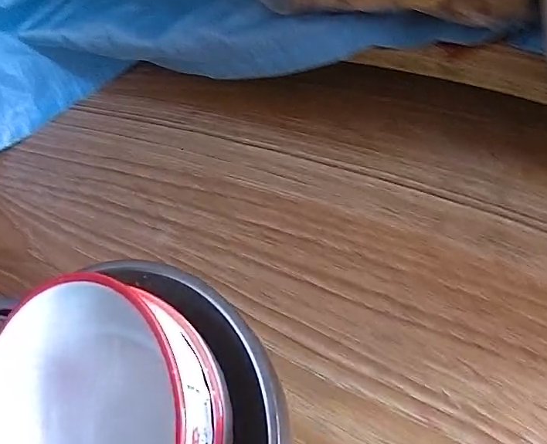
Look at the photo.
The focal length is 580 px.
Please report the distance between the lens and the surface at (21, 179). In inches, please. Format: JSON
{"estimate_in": 17.5}
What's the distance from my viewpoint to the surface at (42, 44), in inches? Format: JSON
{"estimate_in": 18.6}
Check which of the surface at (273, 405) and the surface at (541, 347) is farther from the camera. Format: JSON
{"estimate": "surface at (541, 347)"}
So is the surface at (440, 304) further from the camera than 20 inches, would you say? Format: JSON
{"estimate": false}
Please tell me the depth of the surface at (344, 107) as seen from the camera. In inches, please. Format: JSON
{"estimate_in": 14.2}
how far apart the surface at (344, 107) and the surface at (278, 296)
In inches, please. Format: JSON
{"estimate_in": 5.5}
